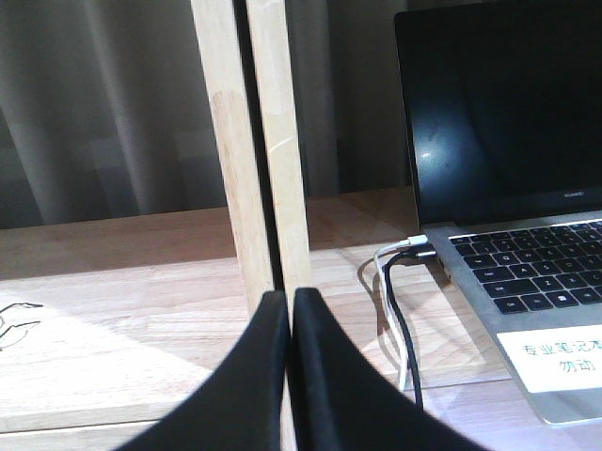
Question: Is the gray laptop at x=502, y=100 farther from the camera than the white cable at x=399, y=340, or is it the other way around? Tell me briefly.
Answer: The gray laptop, I'd say.

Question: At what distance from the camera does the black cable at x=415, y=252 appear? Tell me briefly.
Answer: Somewhere near 42.5 centimetres.

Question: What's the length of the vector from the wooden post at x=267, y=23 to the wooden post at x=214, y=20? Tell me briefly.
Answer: Somewhere around 2.5 centimetres.

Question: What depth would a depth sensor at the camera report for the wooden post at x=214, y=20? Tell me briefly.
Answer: Roughly 21.2 centimetres.

